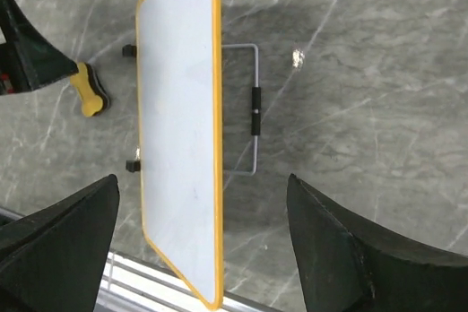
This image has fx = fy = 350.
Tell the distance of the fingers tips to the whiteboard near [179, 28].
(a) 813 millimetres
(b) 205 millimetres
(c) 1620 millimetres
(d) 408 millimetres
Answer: b
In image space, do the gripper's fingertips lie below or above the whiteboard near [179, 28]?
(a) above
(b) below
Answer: b
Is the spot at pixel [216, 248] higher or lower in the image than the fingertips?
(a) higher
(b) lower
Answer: b
